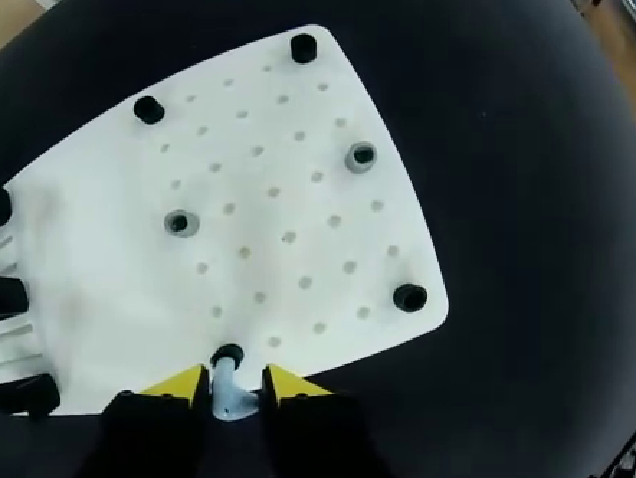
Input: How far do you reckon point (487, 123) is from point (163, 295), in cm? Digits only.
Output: 18.8
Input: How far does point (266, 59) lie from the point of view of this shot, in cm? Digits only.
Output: 13.0
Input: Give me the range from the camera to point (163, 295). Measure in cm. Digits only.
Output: 12.1
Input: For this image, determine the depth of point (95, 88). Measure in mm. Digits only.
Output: 131
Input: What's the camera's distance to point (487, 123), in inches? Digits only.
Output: 5.6
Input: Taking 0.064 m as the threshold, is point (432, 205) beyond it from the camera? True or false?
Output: true
